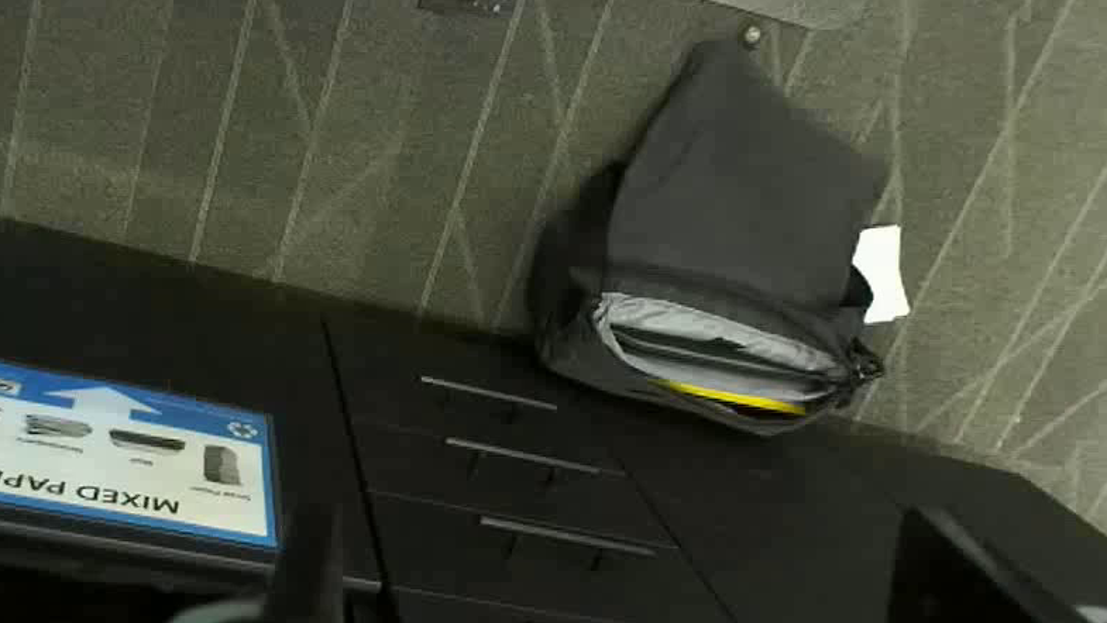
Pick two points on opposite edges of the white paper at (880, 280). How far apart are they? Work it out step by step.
Actual size ≈ 12.9 cm
Edge pixels: (874, 227), (886, 320)
Size in the image = sqrt((886 - 874)^2 + (320 - 227)^2) = 94 px
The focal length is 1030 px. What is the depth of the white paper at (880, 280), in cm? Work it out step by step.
Depth = focal length * actual size / size in the image = 1030 * 12.9 / 94 = 141.4 cm
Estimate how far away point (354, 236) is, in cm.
131.8
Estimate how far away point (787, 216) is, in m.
1.321
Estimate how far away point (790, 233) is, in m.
1.319
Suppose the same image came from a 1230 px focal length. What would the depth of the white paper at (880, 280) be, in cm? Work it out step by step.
Depth = focal length * actual size / size in the image = 1230 * 12.9 / 94 = 168.8 cm
